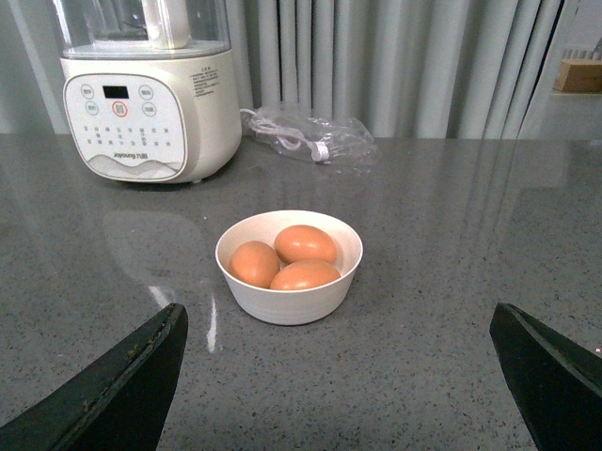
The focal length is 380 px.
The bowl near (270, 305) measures 10.8 centimetres across.
